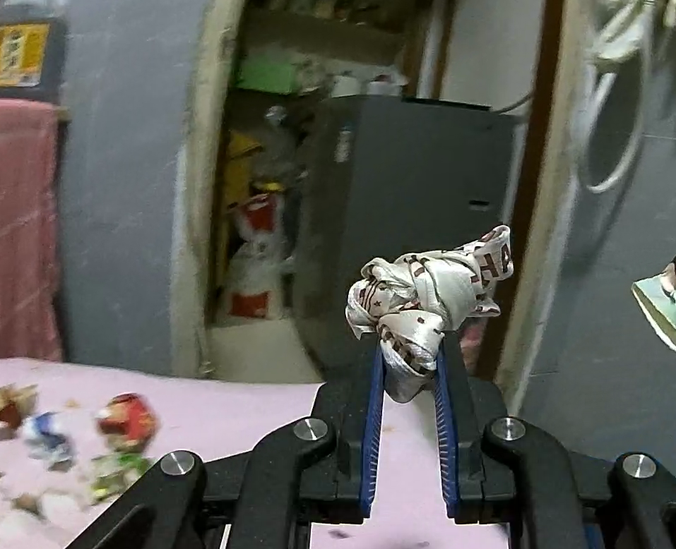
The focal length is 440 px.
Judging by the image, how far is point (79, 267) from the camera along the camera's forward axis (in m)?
0.649

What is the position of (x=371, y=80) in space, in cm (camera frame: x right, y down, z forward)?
(14.0, -90.1, 187.4)

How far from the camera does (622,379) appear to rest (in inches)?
29.13

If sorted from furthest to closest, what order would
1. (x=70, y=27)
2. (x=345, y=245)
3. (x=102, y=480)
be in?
(x=345, y=245)
(x=70, y=27)
(x=102, y=480)

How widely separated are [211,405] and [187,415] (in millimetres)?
28

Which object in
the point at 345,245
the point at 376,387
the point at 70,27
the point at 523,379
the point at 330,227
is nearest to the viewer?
the point at 376,387

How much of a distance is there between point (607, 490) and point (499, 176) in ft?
4.098

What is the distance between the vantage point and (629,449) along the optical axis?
2.283ft

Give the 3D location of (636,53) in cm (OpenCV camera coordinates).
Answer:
(55.4, -41.3, 59.4)

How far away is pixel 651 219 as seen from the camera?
68.0 cm

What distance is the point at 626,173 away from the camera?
2.429ft

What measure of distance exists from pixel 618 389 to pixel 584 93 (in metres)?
0.631

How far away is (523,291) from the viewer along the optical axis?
0.897 metres

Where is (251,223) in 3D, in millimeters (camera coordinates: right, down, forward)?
(-328, -186, 1598)

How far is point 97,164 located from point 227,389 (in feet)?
1.481

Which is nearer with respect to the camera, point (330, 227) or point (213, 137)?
point (213, 137)

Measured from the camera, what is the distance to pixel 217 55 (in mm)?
606

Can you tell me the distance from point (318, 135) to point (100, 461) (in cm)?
127.0

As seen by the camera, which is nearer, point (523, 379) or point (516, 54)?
point (523, 379)

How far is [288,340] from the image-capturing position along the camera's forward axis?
155.0 centimetres

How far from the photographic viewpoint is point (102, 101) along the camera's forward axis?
57.5 centimetres

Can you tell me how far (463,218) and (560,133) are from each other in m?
0.447

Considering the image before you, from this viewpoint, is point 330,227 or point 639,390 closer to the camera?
point 639,390
